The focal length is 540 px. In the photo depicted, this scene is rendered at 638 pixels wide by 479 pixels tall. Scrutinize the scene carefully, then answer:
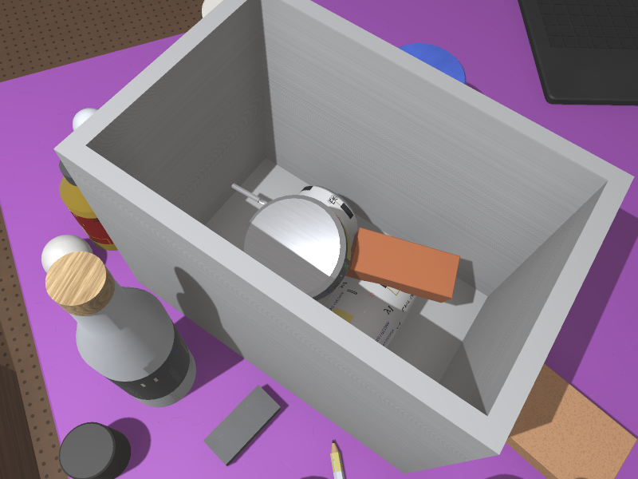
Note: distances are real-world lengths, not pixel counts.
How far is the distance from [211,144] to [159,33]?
1.597 metres

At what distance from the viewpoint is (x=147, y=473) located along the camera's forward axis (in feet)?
1.471

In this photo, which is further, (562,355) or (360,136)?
(562,355)

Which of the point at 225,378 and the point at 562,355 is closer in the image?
the point at 225,378

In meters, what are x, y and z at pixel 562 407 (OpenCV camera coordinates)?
(0.215, 0.148, 0.475)

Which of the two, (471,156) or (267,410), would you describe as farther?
(267,410)

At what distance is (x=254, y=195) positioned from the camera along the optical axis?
0.495 metres

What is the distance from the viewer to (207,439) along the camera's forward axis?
44.6 centimetres

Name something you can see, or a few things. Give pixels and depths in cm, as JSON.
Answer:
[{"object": "cylinder", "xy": [94, 452], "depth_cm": 40.6}, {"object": "bottle", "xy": [122, 330], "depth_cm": 32.2}, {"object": "block", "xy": [403, 265], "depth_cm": 44.5}, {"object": "can", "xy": [300, 243], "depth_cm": 41.7}]

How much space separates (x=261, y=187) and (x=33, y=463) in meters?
1.059

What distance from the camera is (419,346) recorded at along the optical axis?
1.669 feet

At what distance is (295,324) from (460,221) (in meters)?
0.222

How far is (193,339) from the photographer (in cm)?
49.9

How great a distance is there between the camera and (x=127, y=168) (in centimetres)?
37.5

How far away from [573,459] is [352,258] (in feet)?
0.834

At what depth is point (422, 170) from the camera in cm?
44.4

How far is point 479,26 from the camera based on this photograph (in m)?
0.703

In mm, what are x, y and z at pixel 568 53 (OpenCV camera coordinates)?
(313, -234, 677)
